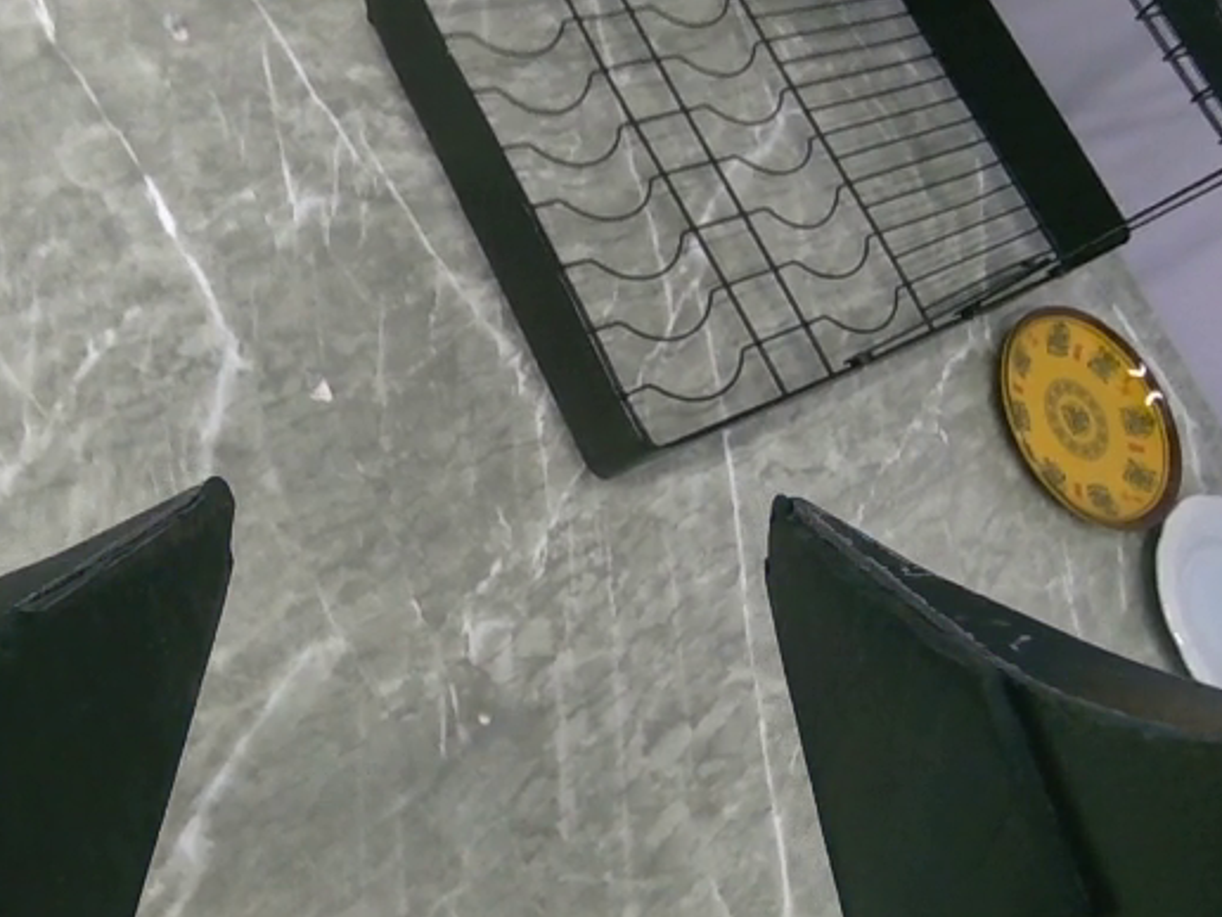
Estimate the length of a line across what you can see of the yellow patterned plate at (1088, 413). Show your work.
Actual size ≈ 15.1 cm
Opposite edges: (1035, 310), (1142, 524)
Apparent size = √((1142 − 1035)² + (524 − 310)²) = 239 px
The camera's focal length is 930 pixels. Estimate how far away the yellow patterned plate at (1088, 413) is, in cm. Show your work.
Depth = focal length × actual size / apparent size = 930 × 15.1 / 239 = 58.8 cm
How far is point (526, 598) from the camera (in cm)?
42.1
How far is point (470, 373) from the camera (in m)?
0.449
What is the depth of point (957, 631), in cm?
8.9
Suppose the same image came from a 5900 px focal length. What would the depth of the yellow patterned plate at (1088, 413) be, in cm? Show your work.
Depth = focal length × actual size / apparent size = 5900 × 15.1 / 239 = 372.8 cm
